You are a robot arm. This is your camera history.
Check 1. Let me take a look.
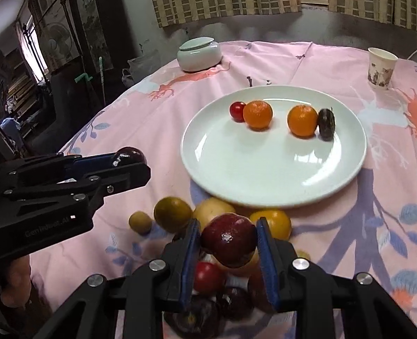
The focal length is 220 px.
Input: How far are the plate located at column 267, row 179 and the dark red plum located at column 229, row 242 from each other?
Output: approx. 0.162 m
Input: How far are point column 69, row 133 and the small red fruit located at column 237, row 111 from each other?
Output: approx. 2.059 m
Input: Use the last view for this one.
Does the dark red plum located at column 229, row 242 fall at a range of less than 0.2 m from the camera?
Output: yes
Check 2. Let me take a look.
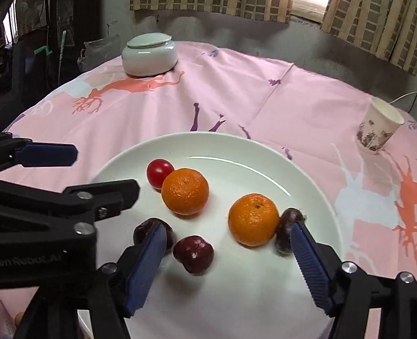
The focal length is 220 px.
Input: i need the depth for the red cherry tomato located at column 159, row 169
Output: approx. 0.218 m
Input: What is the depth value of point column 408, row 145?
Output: approx. 0.305 m
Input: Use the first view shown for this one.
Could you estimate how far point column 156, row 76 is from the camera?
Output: approx. 0.626 m
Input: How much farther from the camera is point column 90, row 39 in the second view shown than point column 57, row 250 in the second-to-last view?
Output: 0.954 m
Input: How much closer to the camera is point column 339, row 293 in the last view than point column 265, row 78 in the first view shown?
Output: 0.386 m
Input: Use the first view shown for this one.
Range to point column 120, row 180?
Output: approx. 0.138 m
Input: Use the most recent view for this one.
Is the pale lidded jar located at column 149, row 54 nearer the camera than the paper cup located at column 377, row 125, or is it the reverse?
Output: the paper cup
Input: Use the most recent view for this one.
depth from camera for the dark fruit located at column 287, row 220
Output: approx. 0.169 m
